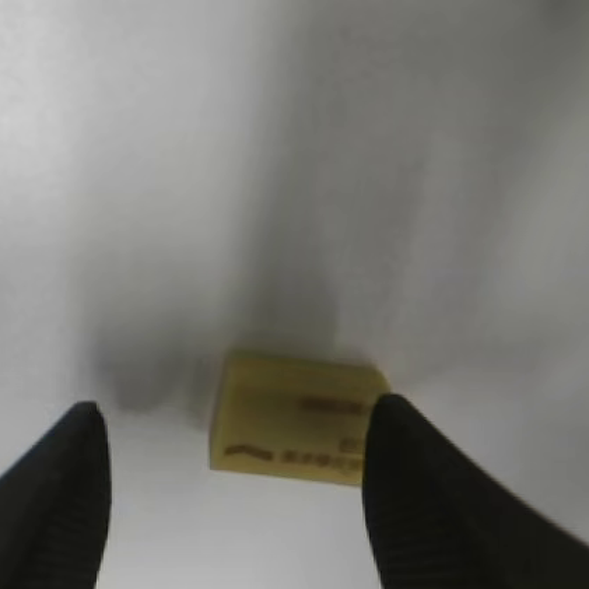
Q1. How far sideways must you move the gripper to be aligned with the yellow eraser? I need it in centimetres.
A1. 0.9 centimeters right.

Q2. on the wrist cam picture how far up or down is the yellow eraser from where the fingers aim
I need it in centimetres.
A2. 0.4 centimeters up.

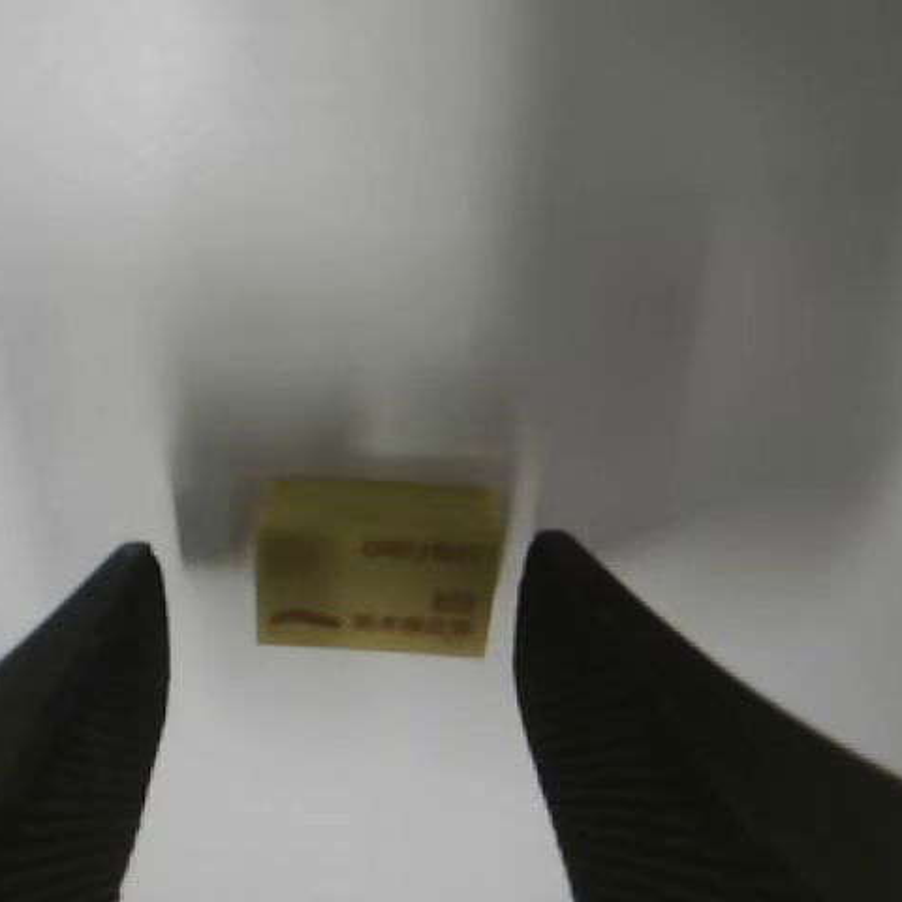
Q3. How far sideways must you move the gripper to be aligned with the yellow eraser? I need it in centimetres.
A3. 0.3 centimeters right.

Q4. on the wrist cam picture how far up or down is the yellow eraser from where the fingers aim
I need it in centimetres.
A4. 0.8 centimeters up.

